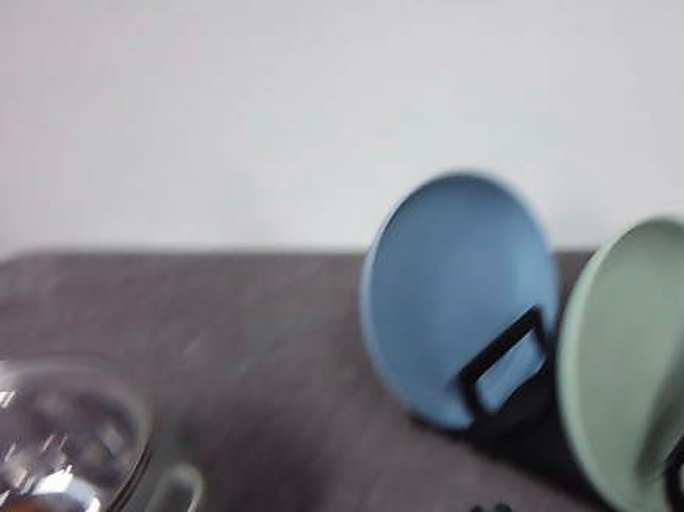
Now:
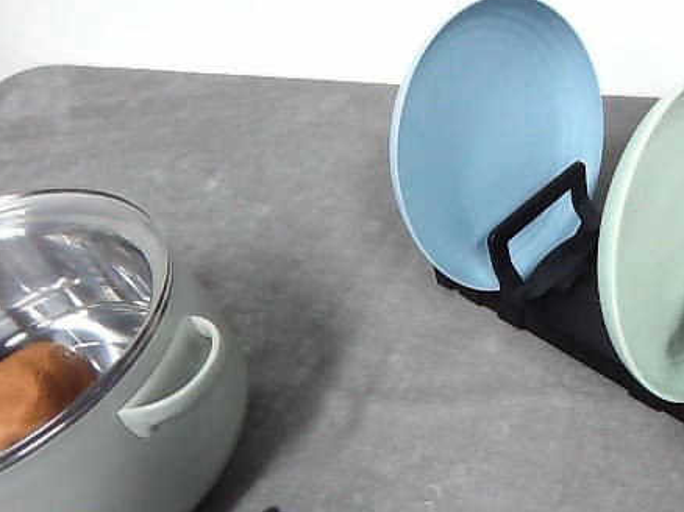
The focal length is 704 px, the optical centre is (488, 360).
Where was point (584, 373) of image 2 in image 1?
[560, 501]
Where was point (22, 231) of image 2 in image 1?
[10, 398]
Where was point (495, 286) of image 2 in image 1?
[468, 422]
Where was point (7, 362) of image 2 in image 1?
out of view
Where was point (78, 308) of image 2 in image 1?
[63, 466]
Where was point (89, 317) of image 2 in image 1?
[73, 474]
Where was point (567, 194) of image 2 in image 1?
[527, 336]
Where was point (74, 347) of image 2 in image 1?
[53, 508]
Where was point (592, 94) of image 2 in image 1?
[540, 251]
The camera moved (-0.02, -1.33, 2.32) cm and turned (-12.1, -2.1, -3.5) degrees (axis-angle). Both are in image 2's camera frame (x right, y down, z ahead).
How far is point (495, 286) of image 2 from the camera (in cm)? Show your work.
Same point in image 1: (468, 422)
Lens distortion: small
Corrected for the turn = (468, 422) rotated by (12.1, 2.1, 3.5) degrees = (495, 272)
Parallax in y = 272 - 286 = -14 px
Pixels from centre = 272 - 360 = -88 px
Depth = (focal length · move down - pixels from centre · move ahead) / parallax = (704 · (-1.33) - (-88) · 2.32) / (-14) = (-936.32 - (-204.16)) / (-14) = -732.16 / (-14) = 52.3 cm
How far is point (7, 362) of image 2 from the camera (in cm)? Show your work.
Same point in image 1: out of view, so can't triangulate
Depth ≈ 43.9 cm
